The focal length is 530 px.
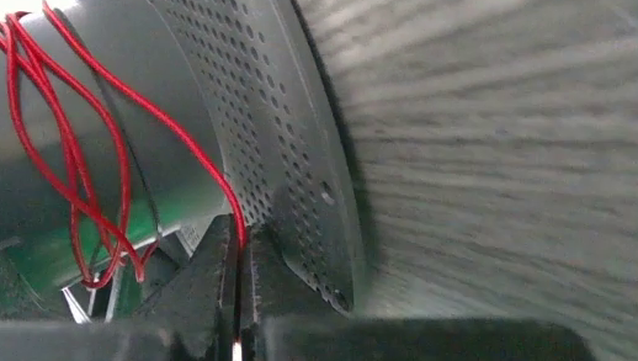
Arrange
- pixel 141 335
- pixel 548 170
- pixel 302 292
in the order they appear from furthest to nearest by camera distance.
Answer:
pixel 302 292 → pixel 548 170 → pixel 141 335

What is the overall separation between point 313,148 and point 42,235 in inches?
3.20

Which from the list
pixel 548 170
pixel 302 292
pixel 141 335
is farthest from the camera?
pixel 302 292

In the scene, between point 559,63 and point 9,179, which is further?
point 9,179

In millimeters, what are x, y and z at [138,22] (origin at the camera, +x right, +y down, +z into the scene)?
(-49, -43, 138)

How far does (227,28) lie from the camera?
4.26 inches

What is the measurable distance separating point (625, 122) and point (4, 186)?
0.12 m

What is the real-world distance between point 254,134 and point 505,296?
64mm

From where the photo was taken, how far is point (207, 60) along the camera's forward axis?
0.13 meters

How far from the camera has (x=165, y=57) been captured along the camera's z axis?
0.450 feet

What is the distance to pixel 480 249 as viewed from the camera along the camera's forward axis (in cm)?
8.0

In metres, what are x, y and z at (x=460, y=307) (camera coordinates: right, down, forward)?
(0.023, 0.021, 0.094)

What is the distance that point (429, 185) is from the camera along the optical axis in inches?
3.25

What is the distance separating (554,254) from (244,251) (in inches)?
2.66

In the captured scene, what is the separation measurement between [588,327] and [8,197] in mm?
121

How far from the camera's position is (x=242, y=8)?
0.322 ft

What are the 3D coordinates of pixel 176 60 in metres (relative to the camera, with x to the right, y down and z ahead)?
(-0.038, -0.032, 0.138)

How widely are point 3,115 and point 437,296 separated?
0.351 feet

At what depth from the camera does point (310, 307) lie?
3.37 inches

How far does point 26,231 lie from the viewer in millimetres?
128

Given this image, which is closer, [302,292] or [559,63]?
[559,63]

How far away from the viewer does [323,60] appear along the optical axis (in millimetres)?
92

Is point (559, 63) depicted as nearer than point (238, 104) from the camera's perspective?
Yes
